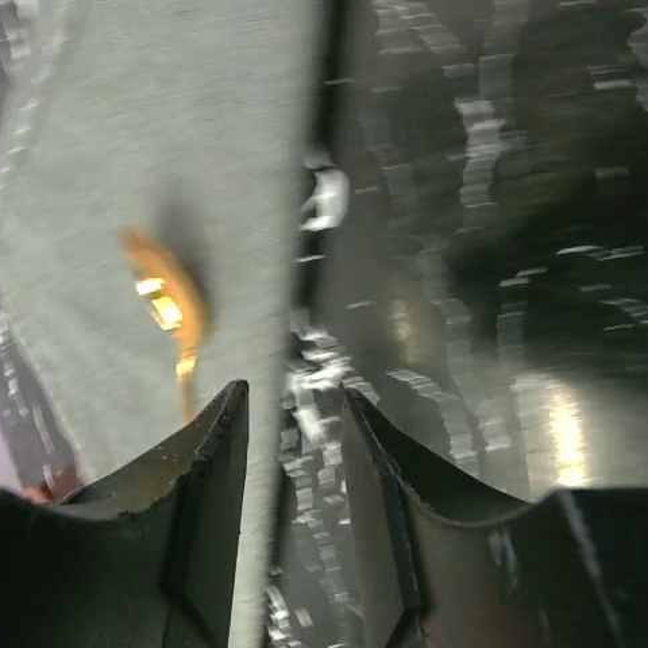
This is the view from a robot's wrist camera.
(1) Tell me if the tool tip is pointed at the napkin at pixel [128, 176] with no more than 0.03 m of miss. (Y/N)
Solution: N
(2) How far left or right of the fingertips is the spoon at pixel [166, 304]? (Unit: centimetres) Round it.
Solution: left: 5 cm
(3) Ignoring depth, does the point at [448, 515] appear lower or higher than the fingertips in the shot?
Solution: lower
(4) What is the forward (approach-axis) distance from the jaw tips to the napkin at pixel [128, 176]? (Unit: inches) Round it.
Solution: about 5 in
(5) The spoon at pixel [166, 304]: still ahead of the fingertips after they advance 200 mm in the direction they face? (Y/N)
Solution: N
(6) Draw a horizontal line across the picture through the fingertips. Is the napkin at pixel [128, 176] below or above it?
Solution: above
